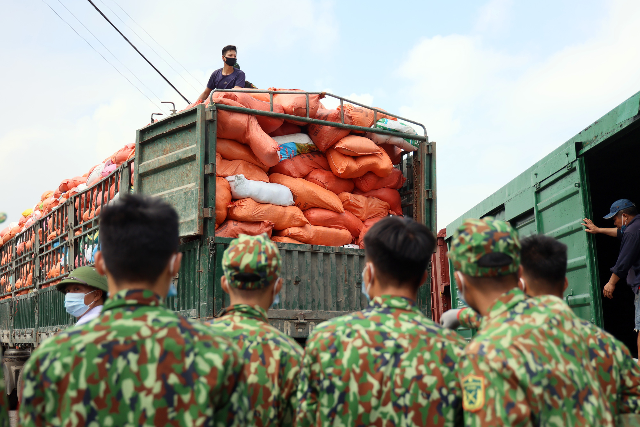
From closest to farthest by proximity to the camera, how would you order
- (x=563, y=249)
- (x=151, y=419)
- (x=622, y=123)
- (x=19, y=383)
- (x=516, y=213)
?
1. (x=151, y=419)
2. (x=563, y=249)
3. (x=622, y=123)
4. (x=516, y=213)
5. (x=19, y=383)

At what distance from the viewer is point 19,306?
8742 mm

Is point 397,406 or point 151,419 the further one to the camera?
point 397,406

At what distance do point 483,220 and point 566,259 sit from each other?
1.79 feet

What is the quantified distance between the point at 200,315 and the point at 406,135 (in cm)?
239

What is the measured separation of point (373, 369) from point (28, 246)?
8337 mm

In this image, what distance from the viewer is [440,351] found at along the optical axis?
5.33 feet

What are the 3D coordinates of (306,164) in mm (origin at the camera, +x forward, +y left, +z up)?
(4980, 112, 412)

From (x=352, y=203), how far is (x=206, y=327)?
3686 millimetres

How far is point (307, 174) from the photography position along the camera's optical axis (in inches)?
198

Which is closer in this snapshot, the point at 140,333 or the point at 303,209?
the point at 140,333

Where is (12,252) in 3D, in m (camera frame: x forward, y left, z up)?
(9.70, 5.05, -0.65)

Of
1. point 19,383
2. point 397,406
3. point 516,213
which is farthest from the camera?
point 19,383

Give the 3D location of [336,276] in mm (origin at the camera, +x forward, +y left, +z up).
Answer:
(4793, -134, -511)

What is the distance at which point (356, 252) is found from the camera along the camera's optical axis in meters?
4.91

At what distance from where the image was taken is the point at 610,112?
159 inches

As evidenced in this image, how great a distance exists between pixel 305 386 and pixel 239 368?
0.33m

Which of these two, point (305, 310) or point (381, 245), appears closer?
point (381, 245)

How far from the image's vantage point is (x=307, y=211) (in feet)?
16.1

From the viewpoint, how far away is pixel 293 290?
4.55 meters

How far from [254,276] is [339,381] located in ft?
1.50

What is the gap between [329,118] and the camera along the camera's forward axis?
4.97 metres

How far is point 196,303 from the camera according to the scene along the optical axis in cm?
432
